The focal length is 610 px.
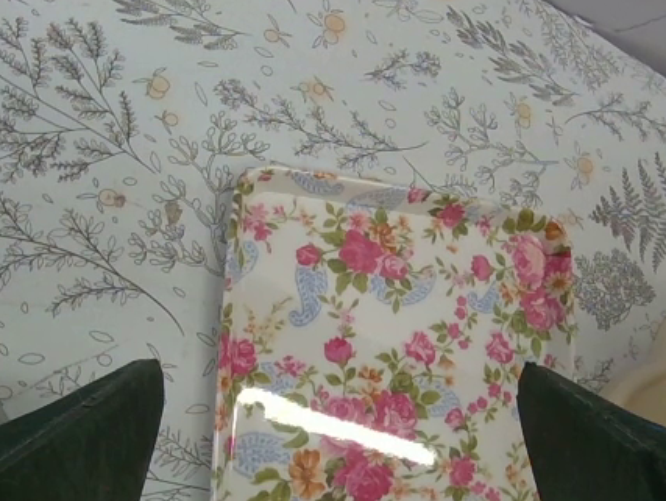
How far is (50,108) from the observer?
0.315 m

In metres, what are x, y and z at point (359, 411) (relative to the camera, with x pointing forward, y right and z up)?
(0.322, 0.014, -0.086)

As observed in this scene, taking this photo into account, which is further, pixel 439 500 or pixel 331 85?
pixel 331 85

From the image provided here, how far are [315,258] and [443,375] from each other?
0.099m

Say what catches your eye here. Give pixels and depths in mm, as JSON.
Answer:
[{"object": "tray", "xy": [390, 440], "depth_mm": 324}]

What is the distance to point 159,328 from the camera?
0.304 m

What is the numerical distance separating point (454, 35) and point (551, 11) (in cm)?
9.0

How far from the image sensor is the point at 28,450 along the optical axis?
0.286 feet

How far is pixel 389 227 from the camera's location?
0.357 meters

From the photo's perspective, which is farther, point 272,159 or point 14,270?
point 272,159

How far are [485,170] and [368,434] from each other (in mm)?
184

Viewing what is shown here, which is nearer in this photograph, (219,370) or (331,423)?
(219,370)

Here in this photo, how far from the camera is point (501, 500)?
0.338m

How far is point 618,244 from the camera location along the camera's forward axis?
1.371 ft

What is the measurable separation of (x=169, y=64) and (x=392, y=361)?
202 mm

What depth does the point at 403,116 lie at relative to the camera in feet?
1.259

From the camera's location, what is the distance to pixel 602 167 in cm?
43.0

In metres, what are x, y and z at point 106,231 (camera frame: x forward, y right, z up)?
(0.308, -0.112, 0.009)
